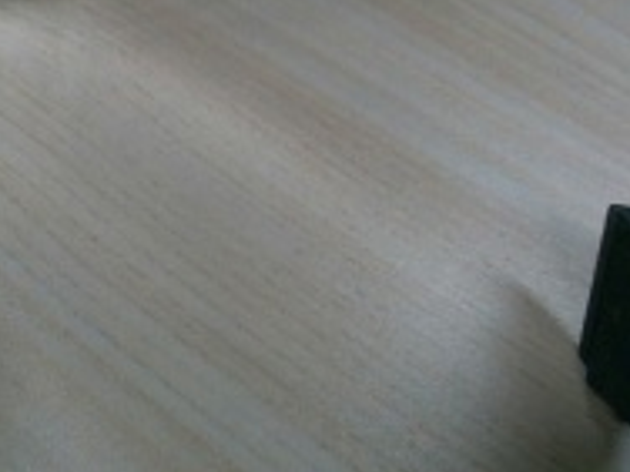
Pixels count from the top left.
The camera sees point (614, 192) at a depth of 4.7 inches.
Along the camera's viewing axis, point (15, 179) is 4.0 inches out.
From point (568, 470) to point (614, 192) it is 1.7 inches.
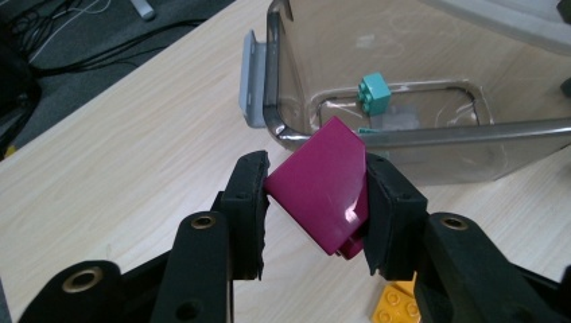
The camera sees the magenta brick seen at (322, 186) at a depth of 3.8 inches.
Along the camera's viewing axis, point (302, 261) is 10.9 inches out.
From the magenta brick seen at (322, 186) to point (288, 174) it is 0.5 inches.
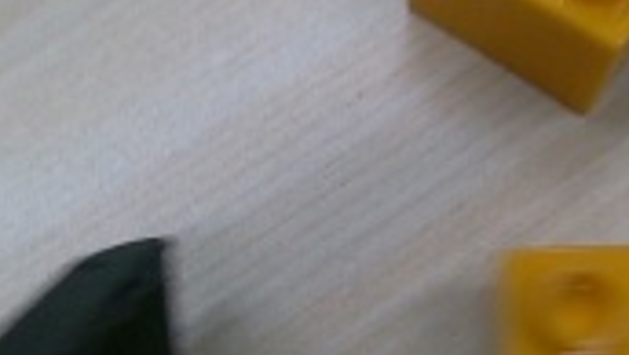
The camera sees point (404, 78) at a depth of 4.6 inches.
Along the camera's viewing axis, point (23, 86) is 4.9 inches out.
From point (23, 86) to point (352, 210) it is 2.1 inches.
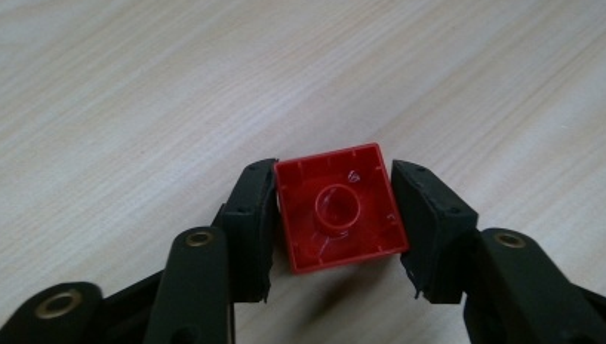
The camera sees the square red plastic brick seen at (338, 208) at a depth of 3.6 inches.
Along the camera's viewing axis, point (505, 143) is 4.6 inches out.
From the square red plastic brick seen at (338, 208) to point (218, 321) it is 1.9 inches.
